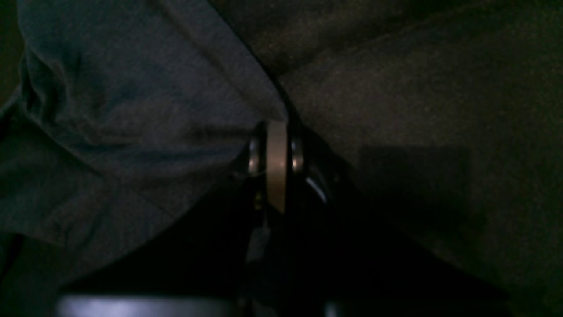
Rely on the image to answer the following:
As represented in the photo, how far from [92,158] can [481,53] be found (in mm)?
194

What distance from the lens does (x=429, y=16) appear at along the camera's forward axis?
0.096m

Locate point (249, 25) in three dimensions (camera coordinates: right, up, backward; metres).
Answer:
(-0.016, 0.065, -0.117)

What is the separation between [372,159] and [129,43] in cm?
14.1

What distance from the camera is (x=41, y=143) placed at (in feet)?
0.495

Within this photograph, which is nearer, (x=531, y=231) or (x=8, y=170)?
(x=531, y=231)

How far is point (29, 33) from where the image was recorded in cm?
14.0

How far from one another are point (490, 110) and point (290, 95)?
8.1 centimetres

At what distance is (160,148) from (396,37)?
124mm

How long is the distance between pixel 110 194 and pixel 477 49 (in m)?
0.193

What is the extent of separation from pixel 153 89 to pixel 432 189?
143mm

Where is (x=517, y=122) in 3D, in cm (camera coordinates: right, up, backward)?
(9.1, 1.4, -9.2)

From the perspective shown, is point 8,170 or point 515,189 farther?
point 8,170

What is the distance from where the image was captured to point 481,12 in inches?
3.61

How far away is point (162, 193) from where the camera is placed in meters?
0.130

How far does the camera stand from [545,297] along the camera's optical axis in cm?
9.3

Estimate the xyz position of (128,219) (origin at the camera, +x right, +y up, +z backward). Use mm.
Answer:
(-88, -35, -138)

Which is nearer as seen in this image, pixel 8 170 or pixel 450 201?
pixel 450 201

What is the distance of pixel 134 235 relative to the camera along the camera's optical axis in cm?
13.7

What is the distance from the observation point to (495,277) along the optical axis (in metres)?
0.098

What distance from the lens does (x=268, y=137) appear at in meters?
0.095
